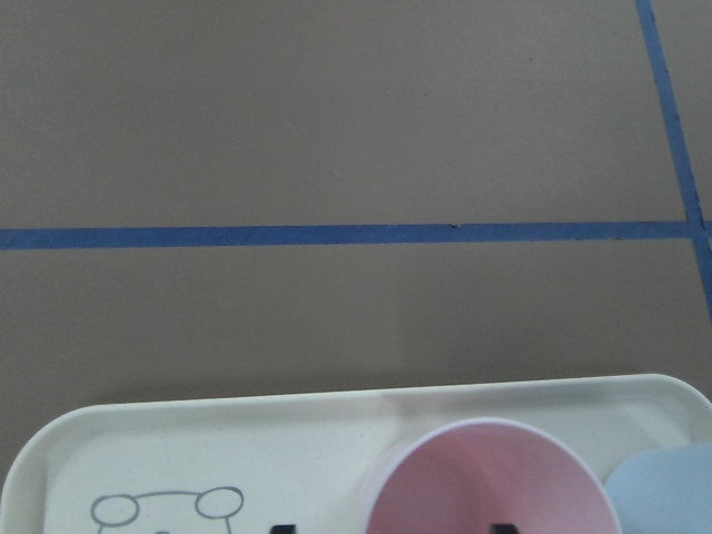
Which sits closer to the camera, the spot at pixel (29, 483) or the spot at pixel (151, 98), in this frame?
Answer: spot at pixel (29, 483)
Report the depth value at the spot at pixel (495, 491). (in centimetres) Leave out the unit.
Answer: 22.0
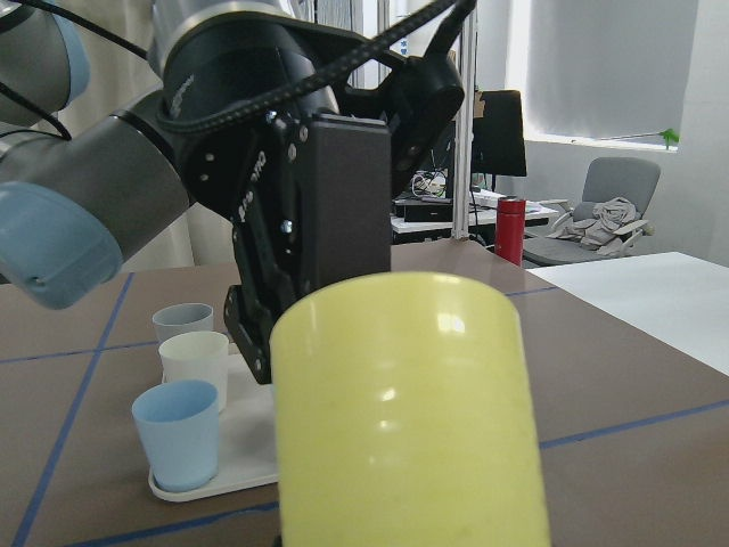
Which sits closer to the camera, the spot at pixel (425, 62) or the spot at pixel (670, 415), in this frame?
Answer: spot at pixel (425, 62)
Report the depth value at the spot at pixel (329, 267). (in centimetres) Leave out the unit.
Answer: 16.7
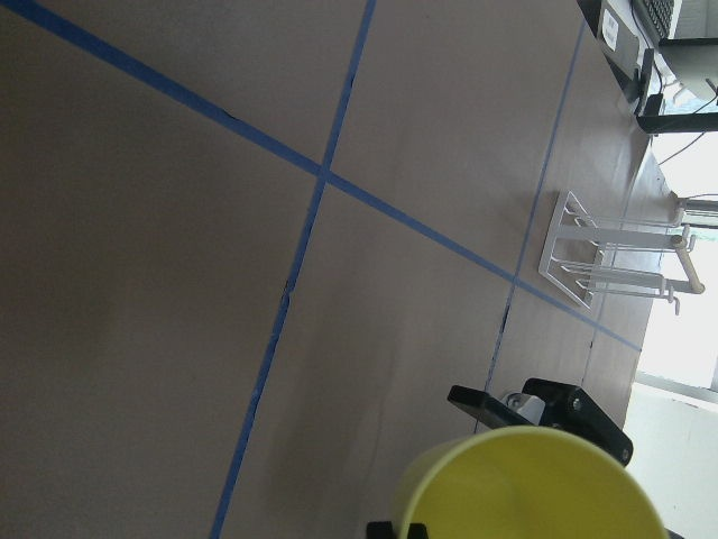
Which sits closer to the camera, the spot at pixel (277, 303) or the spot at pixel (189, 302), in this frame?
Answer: spot at pixel (189, 302)
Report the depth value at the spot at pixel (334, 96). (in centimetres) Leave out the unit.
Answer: 42.3
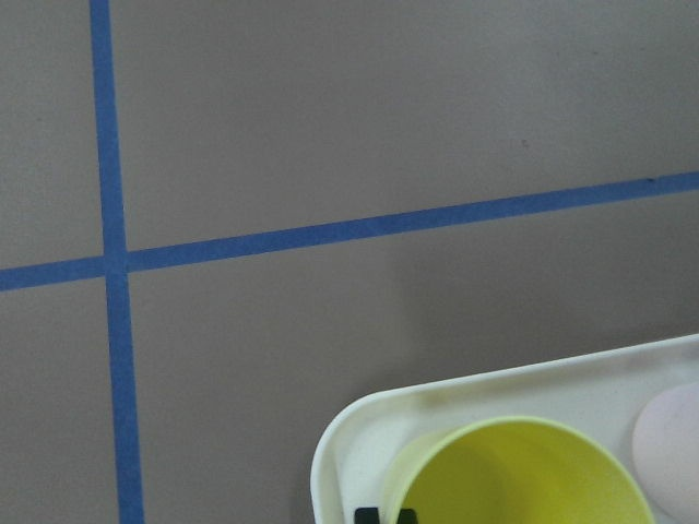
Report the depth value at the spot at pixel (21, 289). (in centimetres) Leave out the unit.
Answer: 22.6
